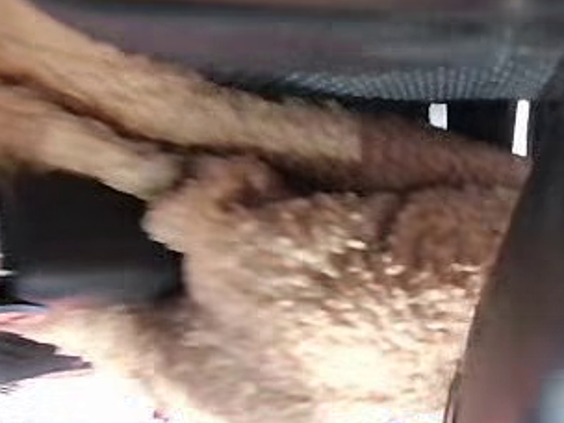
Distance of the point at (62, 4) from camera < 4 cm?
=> no
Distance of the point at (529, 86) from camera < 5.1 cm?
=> no
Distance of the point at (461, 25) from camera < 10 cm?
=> yes
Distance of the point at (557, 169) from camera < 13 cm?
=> yes
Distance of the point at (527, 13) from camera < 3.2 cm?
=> no
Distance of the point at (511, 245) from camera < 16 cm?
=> yes
